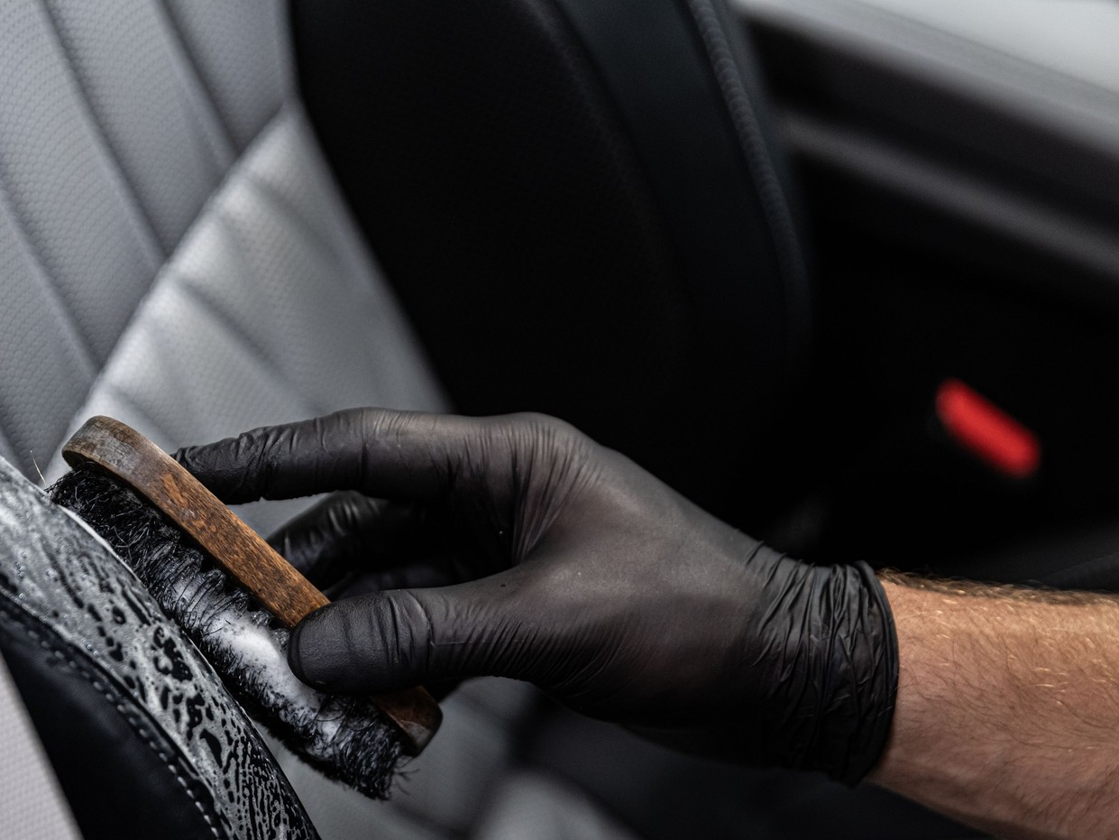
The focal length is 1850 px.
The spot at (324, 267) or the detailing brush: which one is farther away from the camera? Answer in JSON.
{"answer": "spot at (324, 267)"}

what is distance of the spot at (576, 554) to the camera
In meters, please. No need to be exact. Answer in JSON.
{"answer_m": 0.54}

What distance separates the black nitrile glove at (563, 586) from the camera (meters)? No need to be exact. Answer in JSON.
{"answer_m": 0.53}

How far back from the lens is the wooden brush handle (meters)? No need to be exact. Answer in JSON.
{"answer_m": 0.47}

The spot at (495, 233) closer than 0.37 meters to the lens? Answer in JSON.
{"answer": false}

